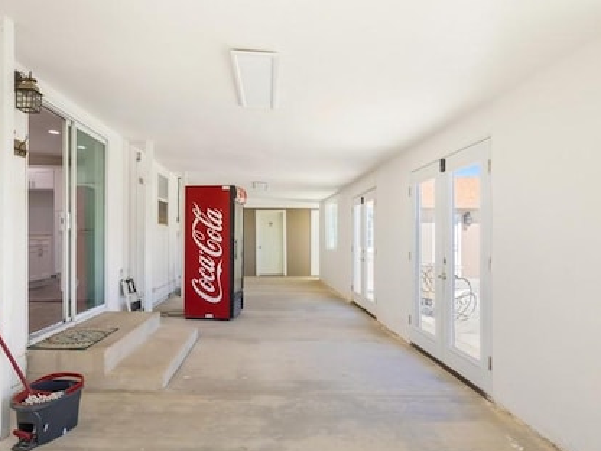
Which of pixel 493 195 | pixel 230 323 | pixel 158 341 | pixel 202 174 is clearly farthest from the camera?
pixel 202 174

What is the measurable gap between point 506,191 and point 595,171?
2.69 ft

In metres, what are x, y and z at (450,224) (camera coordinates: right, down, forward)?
(1.40, 0.00, 4.07)

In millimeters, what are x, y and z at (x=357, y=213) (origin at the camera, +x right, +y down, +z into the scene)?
(1061, -227, 8102)

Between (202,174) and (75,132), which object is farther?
(202,174)

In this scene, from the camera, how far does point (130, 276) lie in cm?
542

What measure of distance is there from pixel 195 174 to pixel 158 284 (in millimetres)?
2357

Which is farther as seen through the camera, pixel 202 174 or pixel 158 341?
pixel 202 174

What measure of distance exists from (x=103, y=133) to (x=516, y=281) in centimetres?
421

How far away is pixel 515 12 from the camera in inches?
85.7

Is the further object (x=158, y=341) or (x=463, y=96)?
(x=158, y=341)

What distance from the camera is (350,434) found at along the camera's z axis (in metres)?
2.57

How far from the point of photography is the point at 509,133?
3151mm

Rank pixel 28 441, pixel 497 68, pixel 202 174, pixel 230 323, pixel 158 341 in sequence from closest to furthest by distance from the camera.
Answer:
pixel 28 441
pixel 497 68
pixel 158 341
pixel 230 323
pixel 202 174

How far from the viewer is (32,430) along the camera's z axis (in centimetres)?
217

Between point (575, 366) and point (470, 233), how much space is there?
4.96 ft

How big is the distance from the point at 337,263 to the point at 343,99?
664 centimetres

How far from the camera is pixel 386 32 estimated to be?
7.80 feet

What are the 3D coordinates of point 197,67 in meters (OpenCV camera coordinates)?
(-0.72, -1.08, 2.79)

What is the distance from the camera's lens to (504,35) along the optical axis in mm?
2402

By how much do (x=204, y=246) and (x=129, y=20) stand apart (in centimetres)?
412

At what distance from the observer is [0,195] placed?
85.9 inches

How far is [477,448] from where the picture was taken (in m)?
2.48
